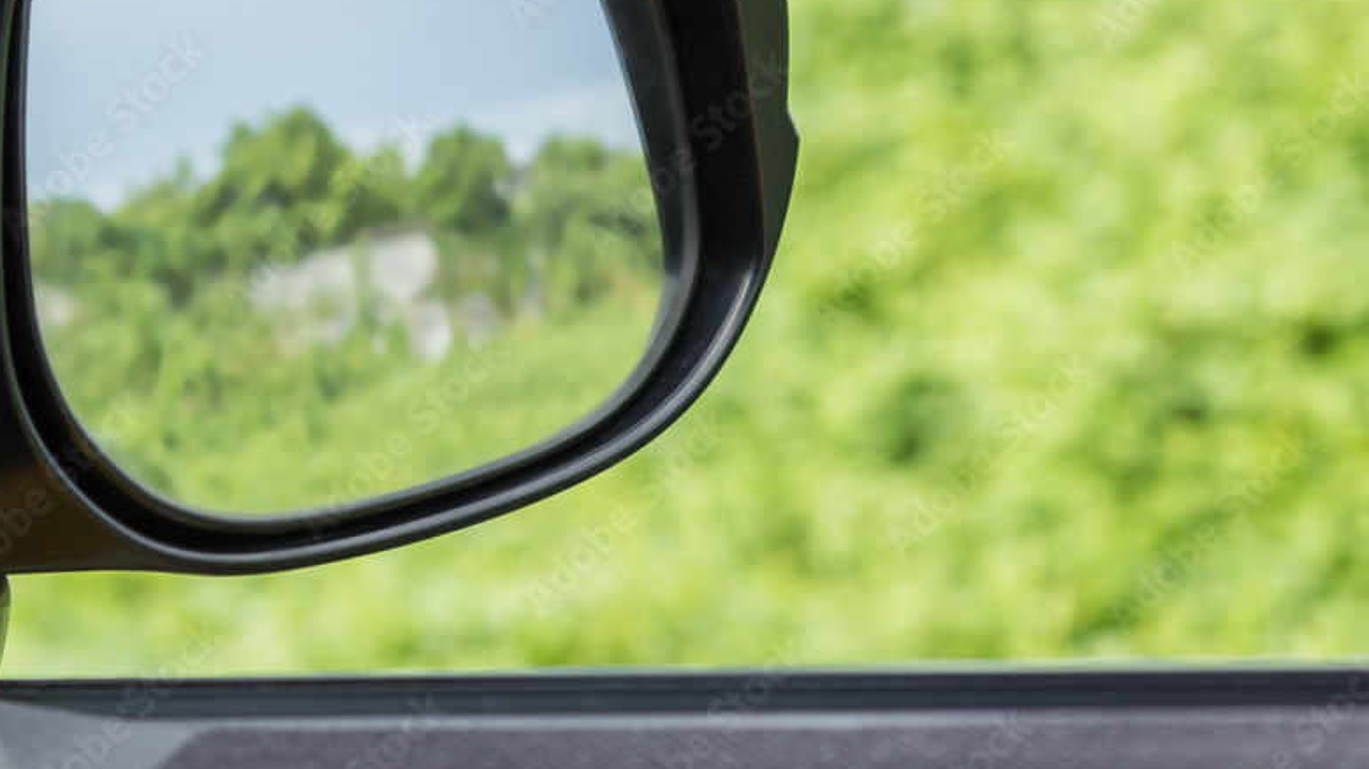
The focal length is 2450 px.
distance from camera to the mirror glass	25 in
